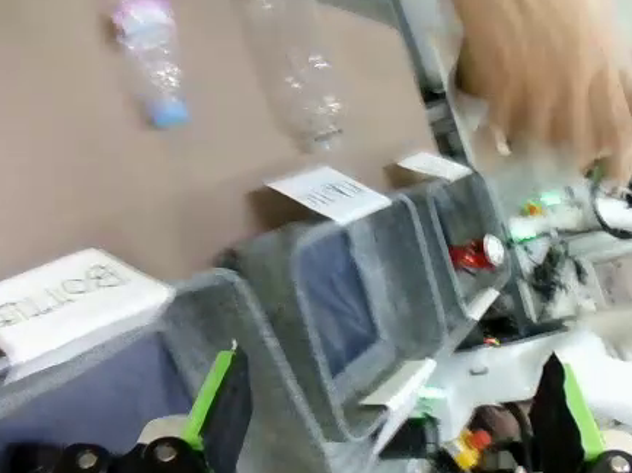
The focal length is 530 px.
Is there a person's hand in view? Yes, a blurry hand is visible at the upper right.
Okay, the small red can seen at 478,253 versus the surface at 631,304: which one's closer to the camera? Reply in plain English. The small red can seen at 478,253 is closer.
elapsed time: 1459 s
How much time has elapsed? The elapsed time is 1459 s.
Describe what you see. Your gripper is over a row of grey bins with white labels, beside a brown surface holding clear plastic bottles, with a hand and assorted clutter to the right.
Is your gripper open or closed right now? It is open.
